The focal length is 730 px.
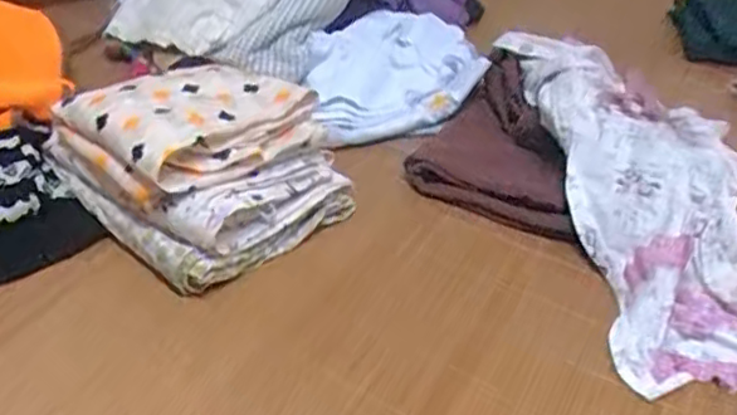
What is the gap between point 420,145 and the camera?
0.884 meters

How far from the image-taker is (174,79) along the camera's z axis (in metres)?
0.754

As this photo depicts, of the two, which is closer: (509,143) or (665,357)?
(665,357)

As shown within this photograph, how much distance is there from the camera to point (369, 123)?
0.888 meters

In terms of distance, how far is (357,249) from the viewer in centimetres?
76.5

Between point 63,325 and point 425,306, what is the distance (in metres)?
0.325

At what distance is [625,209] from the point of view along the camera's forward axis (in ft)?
2.327

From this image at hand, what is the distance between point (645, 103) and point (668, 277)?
237 millimetres

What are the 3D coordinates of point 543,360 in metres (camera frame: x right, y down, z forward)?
(0.149, 0.130, 0.622)

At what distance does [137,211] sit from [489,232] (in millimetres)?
358

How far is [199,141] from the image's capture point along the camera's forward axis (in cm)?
65.3

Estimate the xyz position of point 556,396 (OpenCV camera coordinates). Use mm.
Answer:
(152, 153, 591)

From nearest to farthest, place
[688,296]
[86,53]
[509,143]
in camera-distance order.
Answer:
[688,296], [509,143], [86,53]

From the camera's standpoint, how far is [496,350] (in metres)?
0.645

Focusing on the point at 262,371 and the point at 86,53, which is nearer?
the point at 262,371

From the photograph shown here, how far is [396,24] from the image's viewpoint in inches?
40.38

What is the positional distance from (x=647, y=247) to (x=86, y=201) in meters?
0.541

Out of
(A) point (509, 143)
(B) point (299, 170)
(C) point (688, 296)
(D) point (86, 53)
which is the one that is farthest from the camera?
(D) point (86, 53)

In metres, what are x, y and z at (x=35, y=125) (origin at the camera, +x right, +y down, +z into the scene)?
(-0.354, -0.088, 0.778)

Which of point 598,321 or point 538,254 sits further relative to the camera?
point 538,254

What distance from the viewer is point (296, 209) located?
0.707 m

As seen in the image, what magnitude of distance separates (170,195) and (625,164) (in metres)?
0.445

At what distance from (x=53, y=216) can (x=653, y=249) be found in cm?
56.0
